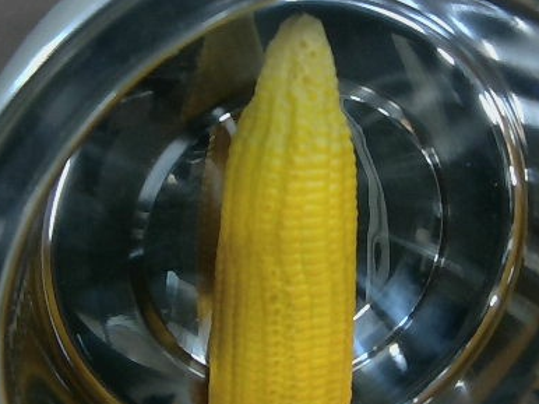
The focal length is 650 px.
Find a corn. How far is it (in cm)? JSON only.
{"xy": [281, 345], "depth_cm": 21.9}
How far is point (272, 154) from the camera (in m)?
0.207
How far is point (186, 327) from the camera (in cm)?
26.7
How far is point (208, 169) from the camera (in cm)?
25.0
